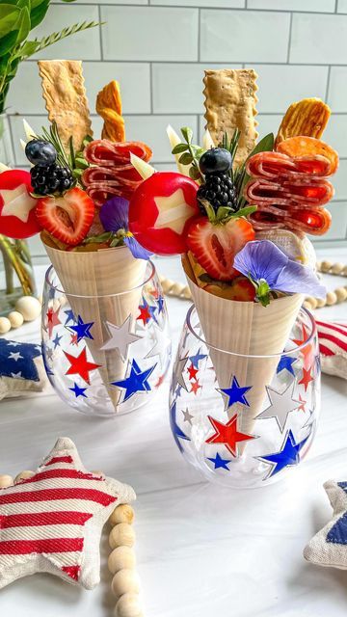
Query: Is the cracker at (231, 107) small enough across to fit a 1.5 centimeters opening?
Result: no
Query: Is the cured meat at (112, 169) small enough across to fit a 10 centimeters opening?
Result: yes
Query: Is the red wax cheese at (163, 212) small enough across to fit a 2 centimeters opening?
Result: no
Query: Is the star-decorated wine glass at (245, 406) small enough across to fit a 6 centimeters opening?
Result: no
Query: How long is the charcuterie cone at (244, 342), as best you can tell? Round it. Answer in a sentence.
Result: I'd put the charcuterie cone at (244, 342) at 12 centimeters.
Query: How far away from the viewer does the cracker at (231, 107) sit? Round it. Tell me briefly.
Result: 53 centimeters or so.
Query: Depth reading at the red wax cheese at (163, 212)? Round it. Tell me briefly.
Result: Depth: 48 centimeters.
